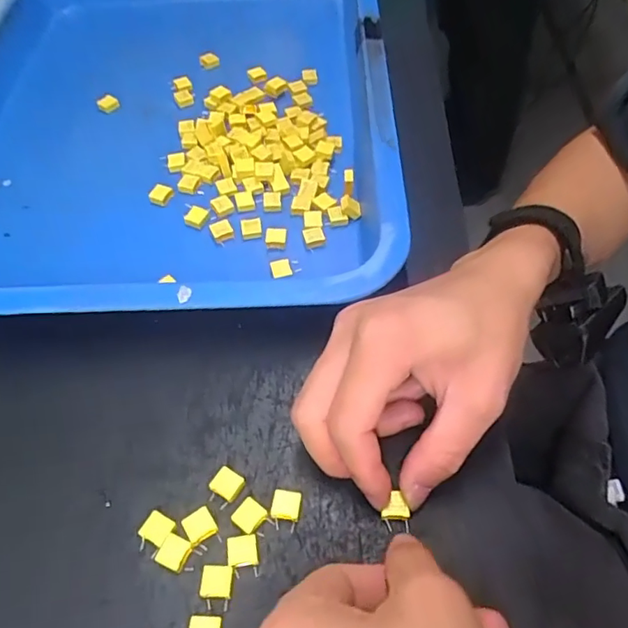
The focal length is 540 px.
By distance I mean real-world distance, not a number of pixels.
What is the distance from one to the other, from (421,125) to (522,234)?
90.0cm

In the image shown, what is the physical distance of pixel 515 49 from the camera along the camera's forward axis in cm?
108.4

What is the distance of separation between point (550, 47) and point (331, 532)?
3.968 feet

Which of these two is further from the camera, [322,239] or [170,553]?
[322,239]

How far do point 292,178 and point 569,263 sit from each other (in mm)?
191

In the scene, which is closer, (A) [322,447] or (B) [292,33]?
(A) [322,447]

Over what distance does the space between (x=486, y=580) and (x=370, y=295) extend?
14.8 cm

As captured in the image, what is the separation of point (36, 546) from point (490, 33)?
3.655 feet

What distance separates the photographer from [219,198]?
0.365 metres

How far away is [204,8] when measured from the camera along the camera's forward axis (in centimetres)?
53.4

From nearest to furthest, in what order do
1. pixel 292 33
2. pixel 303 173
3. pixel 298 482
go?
1. pixel 298 482
2. pixel 303 173
3. pixel 292 33

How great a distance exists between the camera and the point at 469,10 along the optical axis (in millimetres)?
953

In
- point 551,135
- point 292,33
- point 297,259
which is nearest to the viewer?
point 297,259

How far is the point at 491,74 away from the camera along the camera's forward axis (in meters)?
1.114

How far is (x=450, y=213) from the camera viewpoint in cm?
131.5

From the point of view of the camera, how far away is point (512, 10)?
1.012 meters

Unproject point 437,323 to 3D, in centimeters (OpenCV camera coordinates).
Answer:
(5.4, 0.4, 23.5)

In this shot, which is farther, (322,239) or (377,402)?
(322,239)

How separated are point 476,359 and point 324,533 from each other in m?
0.107

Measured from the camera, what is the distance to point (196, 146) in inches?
15.57

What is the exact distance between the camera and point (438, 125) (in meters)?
1.151

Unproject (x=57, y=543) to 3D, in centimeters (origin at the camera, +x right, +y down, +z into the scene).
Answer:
(-12.1, 10.9, 25.5)

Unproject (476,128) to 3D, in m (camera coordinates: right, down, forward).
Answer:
(0.374, -0.426, 1.235)
